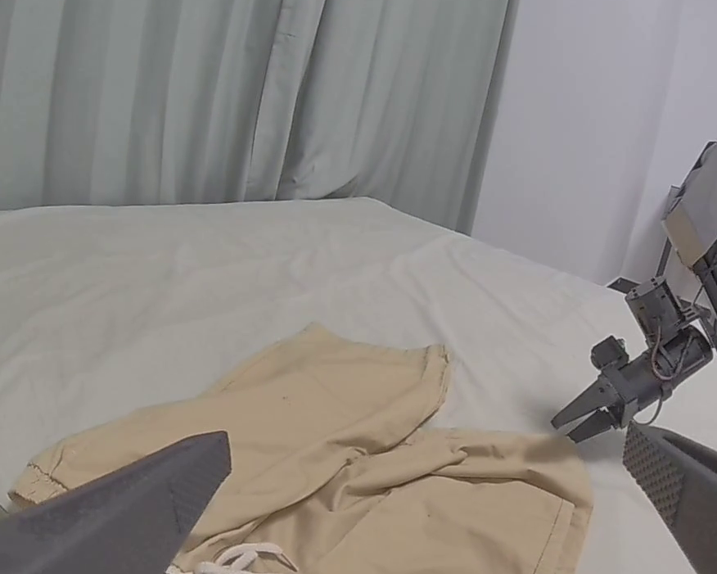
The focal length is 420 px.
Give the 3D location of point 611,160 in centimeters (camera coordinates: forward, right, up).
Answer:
(182.8, 126.5, 61.6)

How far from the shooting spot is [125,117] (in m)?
1.038

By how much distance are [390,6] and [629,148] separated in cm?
134.5

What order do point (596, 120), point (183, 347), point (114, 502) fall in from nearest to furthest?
point (114, 502) < point (183, 347) < point (596, 120)

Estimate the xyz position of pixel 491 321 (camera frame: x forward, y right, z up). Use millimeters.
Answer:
(804, 256, -71)

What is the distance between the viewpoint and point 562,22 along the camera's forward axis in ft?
5.784

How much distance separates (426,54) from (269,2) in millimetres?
802

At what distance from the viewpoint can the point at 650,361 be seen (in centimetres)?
40.5

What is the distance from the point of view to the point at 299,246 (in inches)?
41.46

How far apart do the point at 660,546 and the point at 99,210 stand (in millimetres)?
1289

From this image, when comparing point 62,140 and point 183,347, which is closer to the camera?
point 183,347

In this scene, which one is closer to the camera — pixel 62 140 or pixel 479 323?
pixel 479 323

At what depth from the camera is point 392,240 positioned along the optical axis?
1258mm

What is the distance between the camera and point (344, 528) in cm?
34.7

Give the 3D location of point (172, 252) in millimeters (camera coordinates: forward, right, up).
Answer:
(875, -395, 65)

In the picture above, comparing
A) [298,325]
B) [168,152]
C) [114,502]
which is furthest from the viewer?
[168,152]

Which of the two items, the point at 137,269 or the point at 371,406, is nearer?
the point at 371,406

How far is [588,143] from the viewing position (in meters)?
1.870

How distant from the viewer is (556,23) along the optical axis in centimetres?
178.7

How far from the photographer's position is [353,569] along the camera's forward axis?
1.037ft

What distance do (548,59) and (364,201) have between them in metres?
1.263

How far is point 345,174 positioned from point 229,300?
105.0 cm

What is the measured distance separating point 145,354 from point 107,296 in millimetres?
182
